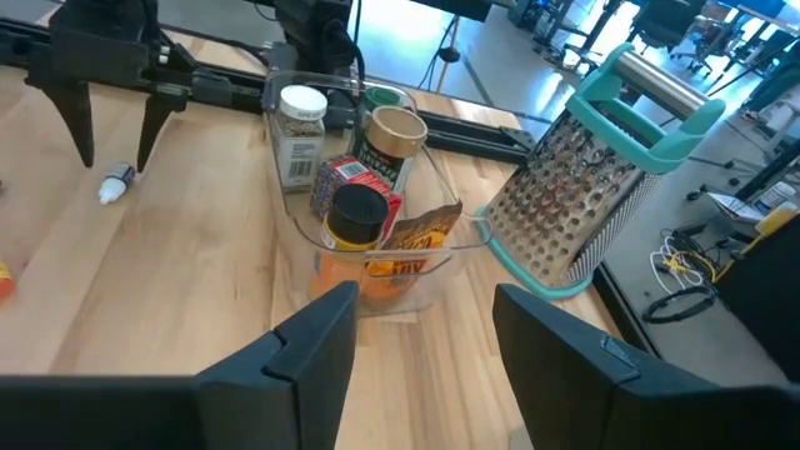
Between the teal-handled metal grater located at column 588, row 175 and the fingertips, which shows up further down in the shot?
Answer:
the fingertips
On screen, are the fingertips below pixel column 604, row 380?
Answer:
no
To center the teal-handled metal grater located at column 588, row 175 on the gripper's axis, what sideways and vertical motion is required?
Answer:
right 18.0cm / down 3.8cm
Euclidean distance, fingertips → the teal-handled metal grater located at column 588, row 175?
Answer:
~35.2cm
